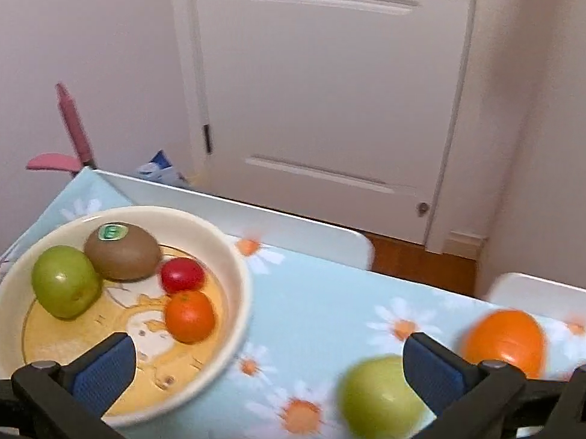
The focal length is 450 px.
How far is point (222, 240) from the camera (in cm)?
34.3
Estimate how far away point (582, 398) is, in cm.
6.7
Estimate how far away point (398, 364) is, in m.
0.244
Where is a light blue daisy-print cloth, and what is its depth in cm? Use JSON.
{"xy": [321, 317], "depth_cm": 32.9}
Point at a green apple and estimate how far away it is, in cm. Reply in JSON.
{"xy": [67, 284], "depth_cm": 30.1}
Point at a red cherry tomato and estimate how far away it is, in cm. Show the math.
Location: (177, 273)
Endpoints: (160, 278), (204, 271)
Size in the image = √((204 − 160)² + (278 − 271)²) = 45 px
True size ≈ 3.4 cm
Depth = focal length × true size ÷ size in the image = 450 × 3.4 ÷ 45 = 34.0 cm
